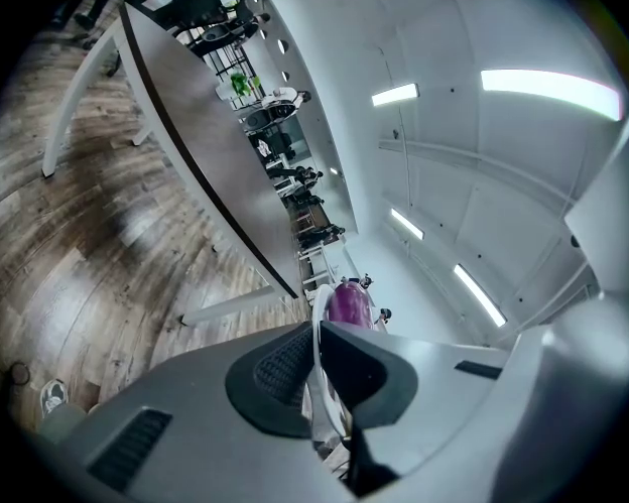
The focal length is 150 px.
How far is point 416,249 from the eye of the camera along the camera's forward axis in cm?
367.7

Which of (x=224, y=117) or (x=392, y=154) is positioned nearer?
(x=224, y=117)

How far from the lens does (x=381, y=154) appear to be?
3.70 m

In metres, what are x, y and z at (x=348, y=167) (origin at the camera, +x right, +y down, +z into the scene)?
(0.944, -2.330, 3.875)

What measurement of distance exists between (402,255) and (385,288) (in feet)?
3.91

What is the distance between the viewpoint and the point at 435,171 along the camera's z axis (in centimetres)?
230.7

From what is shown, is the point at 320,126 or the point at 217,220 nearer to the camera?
the point at 217,220

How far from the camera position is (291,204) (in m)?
5.62

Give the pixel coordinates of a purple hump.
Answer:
[349,302]

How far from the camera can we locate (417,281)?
11.411ft

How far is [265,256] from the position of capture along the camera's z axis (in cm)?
48.2

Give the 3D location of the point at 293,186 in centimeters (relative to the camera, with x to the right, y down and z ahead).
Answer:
(-61.6, -192.9, 432.0)

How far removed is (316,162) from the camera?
5656mm

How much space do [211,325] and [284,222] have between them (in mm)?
902

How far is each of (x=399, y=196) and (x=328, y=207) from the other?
3124 millimetres

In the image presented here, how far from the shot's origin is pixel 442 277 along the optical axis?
294.8 cm

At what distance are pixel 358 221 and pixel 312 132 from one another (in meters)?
3.83

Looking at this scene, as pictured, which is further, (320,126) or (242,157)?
(320,126)
